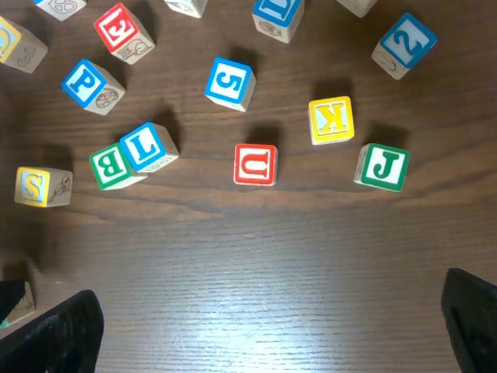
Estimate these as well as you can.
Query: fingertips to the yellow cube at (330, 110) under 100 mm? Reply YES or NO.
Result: NO
